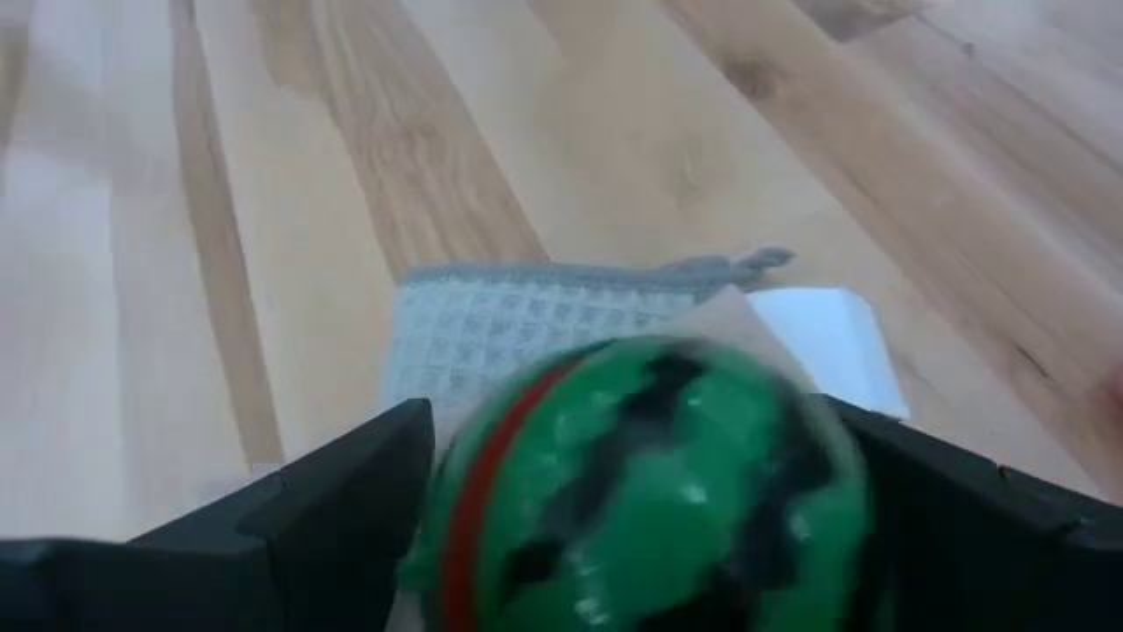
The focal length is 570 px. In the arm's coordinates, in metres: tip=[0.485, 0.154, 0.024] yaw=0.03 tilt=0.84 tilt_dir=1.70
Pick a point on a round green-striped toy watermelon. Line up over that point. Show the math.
Round green-striped toy watermelon: at (650, 499)
Going straight down, the gripper lands at: (619, 417)
Error right in the picture ≈ 0.003 m
Error up in the picture ≈ -0.021 m
Picture right, in the arm's axes = (cos(yaw), sin(yaw)) = (cos(0.03), sin(0.03)) = (1.000, 0.030)
Picture up, in the arm's axes = (-sin(yaw), cos(yaw)) = (-0.030, 1.000)
Move = error right × picture right + error up × picture up = 0.003 × (1.000, 0.030) + (-0.021) × (-0.030, 1.000) = (0.004, -0.021) m
Target = tip + move = (0.485, 0.154) + (0.004, -0.021) = (0.489, 0.133) m
Length of the move = √(0.004² + (-0.021)²) = 0.021 m
Lined up before the move (within 0.02 m)? 0.021 ≥ 0.02, so no
